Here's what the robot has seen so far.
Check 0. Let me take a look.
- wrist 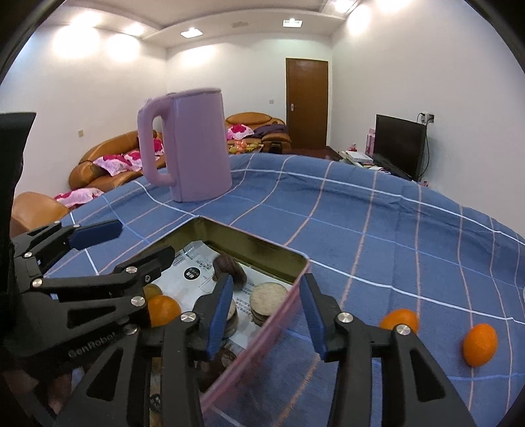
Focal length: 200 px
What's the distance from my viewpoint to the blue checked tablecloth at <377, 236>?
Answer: 260mm
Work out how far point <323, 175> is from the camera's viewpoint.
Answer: 347mm
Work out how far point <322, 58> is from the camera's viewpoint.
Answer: 2956mm
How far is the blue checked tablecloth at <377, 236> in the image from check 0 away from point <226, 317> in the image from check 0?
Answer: 250mm
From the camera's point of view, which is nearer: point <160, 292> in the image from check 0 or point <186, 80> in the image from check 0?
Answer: Point <160, 292> in the image from check 0
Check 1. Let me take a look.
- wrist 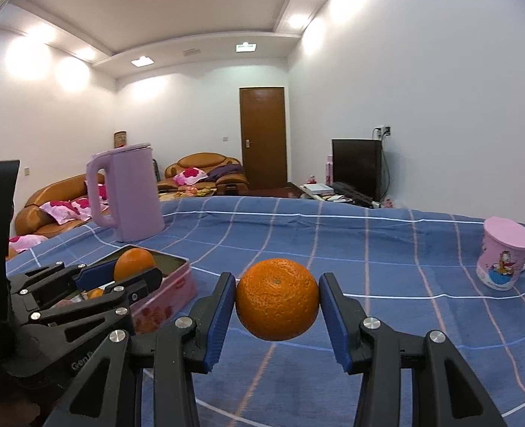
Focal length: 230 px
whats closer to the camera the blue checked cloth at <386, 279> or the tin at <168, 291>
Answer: The tin
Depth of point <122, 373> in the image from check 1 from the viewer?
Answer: 47mm
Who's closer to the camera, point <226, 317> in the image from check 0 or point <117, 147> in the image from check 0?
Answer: Point <226, 317> in the image from check 0
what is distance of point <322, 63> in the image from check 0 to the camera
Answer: 3034mm
